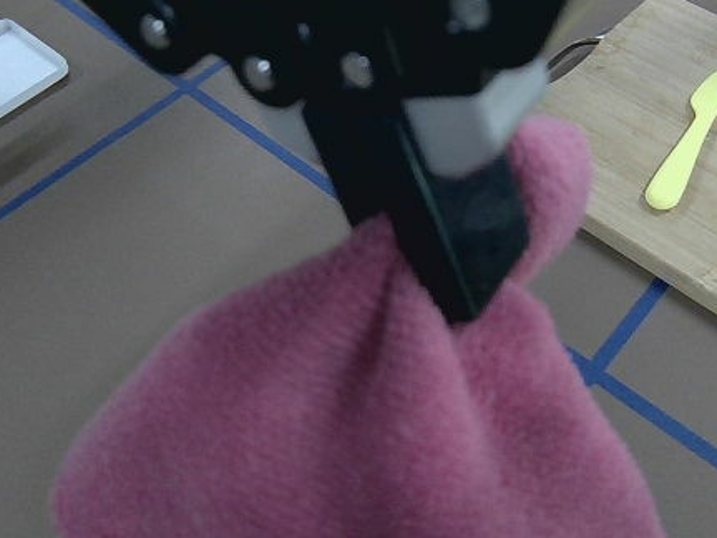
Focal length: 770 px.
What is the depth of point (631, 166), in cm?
53.7
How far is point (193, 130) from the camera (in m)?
0.611
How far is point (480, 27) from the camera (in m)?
0.085
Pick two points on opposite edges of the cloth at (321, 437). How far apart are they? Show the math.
True size ≈ 13.0 cm
Edge pixels: (52, 502), (578, 376)
Size in pixels = √((578 - 52)² + (502 - 376)²) = 541 px
